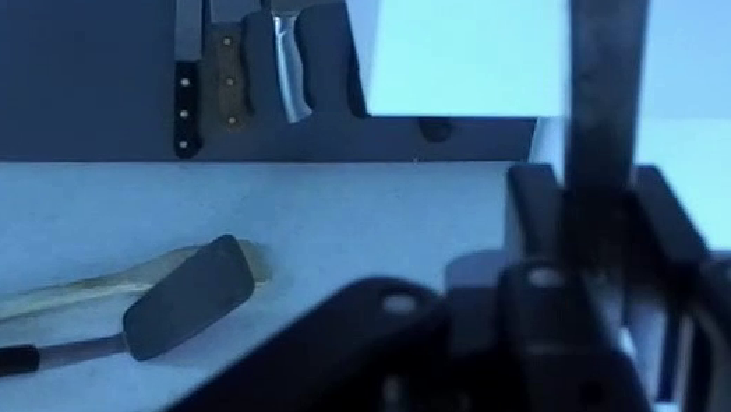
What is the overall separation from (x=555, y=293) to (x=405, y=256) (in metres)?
0.859

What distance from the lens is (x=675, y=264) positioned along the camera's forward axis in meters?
0.135

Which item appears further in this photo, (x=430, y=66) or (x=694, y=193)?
(x=694, y=193)

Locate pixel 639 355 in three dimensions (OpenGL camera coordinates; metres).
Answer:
(0.039, -0.021, -0.145)

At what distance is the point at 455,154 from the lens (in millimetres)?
1090

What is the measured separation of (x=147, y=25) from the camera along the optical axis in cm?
96.7

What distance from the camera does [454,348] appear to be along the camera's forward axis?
4.81 inches

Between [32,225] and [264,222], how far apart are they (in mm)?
216

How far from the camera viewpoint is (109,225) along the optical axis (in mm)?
986

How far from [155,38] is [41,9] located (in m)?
0.107

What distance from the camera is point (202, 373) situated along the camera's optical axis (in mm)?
852

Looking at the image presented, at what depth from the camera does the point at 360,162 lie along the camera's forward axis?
3.566 feet

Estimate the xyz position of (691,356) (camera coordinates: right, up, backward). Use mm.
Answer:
(41, -19, -130)

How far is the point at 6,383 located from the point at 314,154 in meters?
0.388

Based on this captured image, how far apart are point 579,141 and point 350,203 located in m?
0.897

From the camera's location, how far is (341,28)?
3.207 feet

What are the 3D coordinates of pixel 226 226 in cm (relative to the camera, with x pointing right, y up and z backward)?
(-13.3, -1.9, -99.3)

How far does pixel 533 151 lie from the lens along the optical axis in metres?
1.096

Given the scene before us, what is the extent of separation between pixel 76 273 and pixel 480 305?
84.9 centimetres
